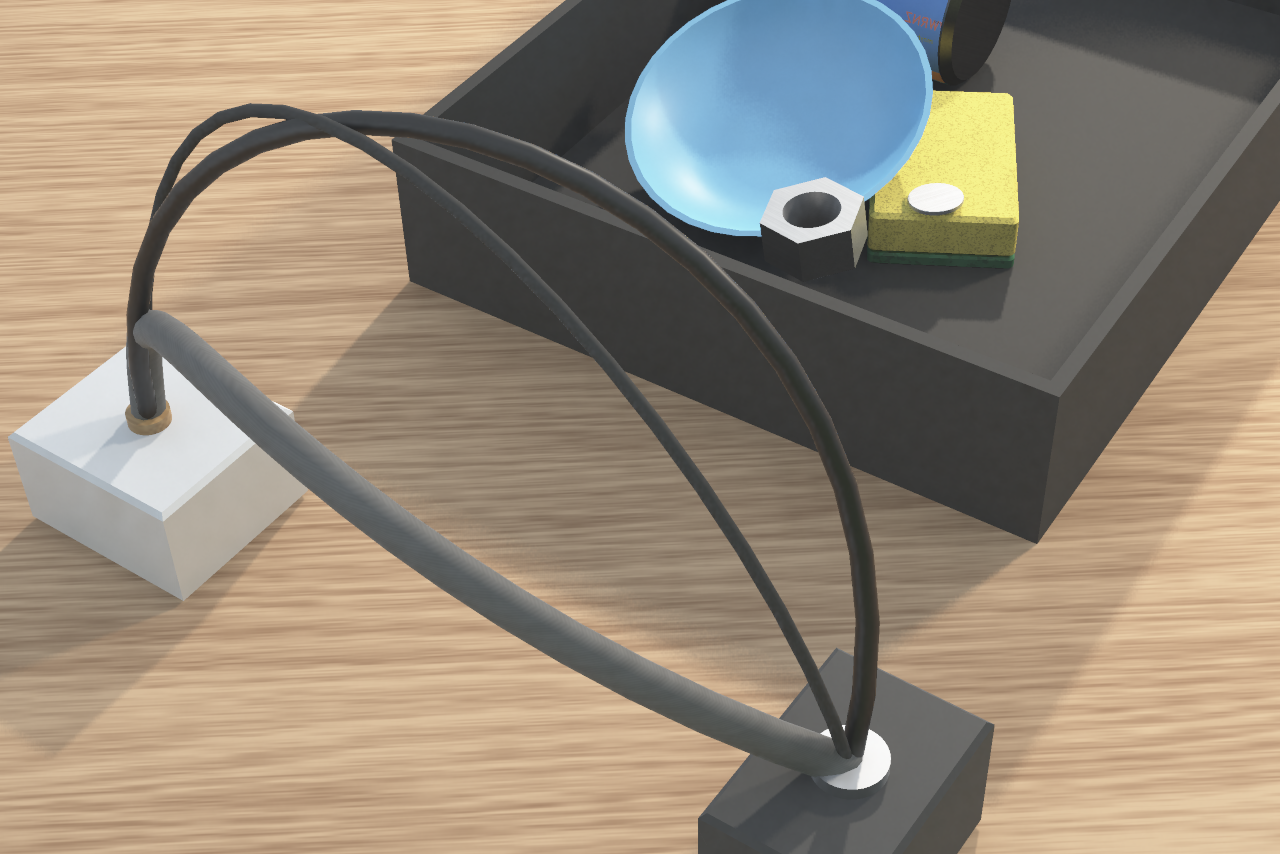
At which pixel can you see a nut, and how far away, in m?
(814,229), 0.843 m

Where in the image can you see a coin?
[935, 199]

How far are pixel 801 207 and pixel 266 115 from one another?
30.2 cm

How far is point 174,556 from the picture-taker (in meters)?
0.756

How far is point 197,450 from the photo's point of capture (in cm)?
76.7

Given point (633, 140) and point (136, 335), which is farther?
point (633, 140)

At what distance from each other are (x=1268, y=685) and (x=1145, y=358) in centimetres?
15.1

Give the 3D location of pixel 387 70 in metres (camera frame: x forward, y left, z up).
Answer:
(1.031, 0.125, 0.177)

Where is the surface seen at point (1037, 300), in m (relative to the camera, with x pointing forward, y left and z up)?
(0.884, -0.169, 0.054)

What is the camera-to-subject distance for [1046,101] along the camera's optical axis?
3.254 feet

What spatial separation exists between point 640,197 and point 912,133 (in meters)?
0.129

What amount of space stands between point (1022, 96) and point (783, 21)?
127 millimetres

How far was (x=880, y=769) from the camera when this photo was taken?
63.6 centimetres

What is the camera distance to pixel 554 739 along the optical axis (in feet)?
2.370

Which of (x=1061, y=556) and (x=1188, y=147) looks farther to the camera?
(x=1188, y=147)

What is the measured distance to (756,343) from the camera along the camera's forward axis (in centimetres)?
58.9

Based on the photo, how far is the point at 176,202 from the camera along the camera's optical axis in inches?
25.79

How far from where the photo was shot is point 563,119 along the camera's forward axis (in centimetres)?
95.8

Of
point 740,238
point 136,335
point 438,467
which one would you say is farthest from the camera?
point 740,238
